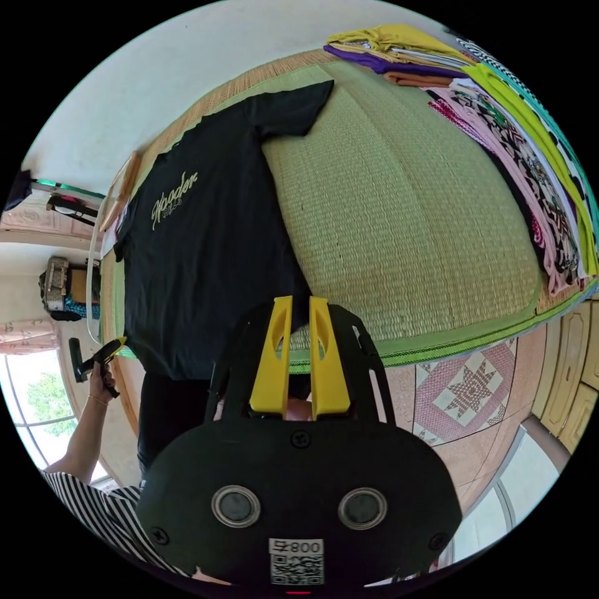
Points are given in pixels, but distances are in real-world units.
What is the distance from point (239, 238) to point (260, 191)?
7.8 centimetres

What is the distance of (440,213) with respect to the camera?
161 millimetres

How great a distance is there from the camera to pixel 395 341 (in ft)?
0.582

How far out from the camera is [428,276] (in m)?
0.167

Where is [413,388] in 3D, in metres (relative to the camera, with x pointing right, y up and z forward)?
(0.522, -0.391, 0.660)

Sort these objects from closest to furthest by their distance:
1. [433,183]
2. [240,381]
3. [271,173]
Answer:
[240,381]
[433,183]
[271,173]

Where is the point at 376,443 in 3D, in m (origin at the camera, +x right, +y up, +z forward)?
(0.024, -0.044, 0.042)

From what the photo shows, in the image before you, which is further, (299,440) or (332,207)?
(332,207)

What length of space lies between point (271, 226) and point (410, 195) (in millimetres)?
189

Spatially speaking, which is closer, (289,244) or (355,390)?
(355,390)

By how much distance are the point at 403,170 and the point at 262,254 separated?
22.7cm

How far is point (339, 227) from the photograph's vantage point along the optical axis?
203 millimetres

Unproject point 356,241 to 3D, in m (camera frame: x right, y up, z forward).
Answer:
(0.066, 0.075, 0.196)

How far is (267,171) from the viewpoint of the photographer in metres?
0.233

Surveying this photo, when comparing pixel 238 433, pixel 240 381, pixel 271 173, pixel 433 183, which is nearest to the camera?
pixel 238 433

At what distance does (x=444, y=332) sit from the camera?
0.158 metres

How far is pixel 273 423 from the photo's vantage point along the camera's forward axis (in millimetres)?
48

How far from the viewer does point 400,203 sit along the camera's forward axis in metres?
0.179

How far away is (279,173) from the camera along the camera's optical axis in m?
0.238

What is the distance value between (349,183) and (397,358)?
8.96 inches

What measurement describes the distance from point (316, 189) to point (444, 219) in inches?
6.88

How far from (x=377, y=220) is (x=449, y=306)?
131 millimetres

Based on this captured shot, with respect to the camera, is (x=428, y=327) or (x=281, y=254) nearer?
(x=428, y=327)
